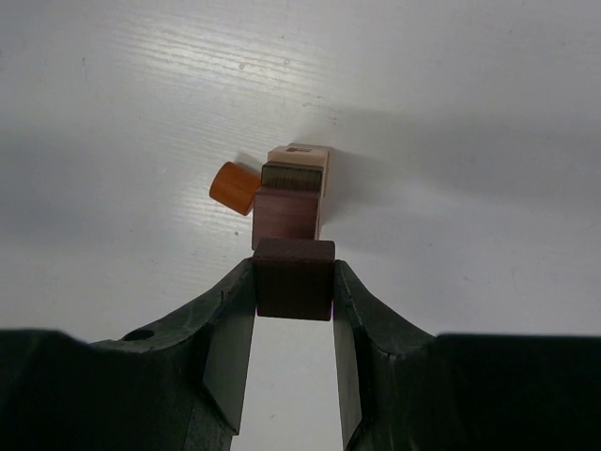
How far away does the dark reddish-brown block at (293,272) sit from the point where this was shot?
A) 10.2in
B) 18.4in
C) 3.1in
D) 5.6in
D
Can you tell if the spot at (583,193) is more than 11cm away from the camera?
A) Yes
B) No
A
